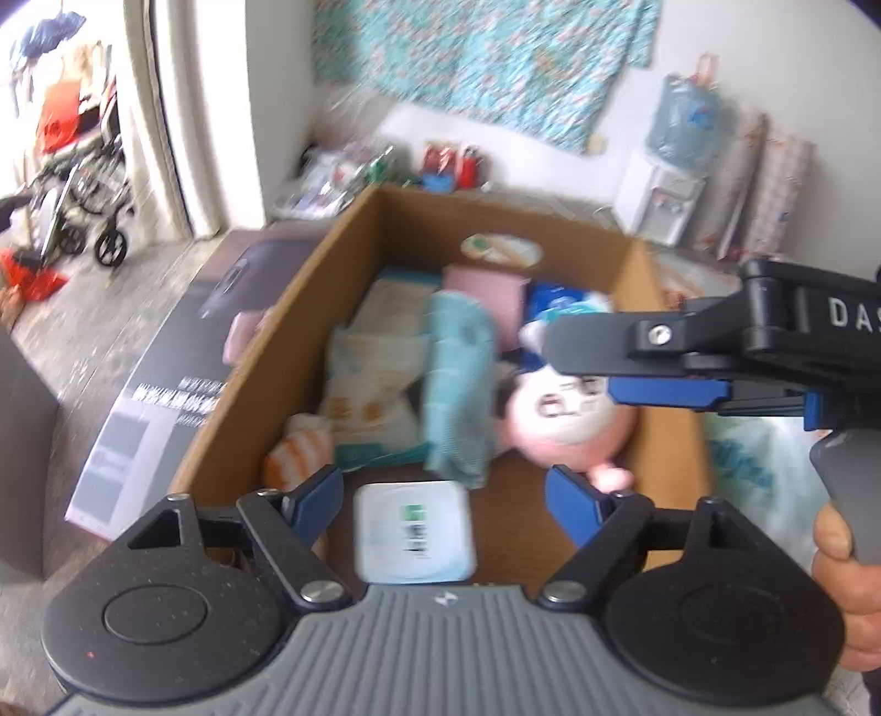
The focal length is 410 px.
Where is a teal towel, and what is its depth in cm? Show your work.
Pixel: (459, 390)
Endpoints: (425, 389), (494, 390)
Apparent size = √((494 − 425)² + (390 − 389)²) = 69 px
Physical size ≈ 5.4 cm
Distance from the camera = focal length × physical size ÷ apparent size = 410 × 5.4 ÷ 69 = 32.1 cm
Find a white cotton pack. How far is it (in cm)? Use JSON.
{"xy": [369, 396], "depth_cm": 30.0}
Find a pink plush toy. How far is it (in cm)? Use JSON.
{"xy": [566, 418], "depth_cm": 27.8}
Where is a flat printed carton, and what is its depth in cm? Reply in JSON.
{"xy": [166, 396], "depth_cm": 39.1}
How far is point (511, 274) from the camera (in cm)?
43.7
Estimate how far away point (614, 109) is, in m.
1.372
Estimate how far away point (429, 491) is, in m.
0.239
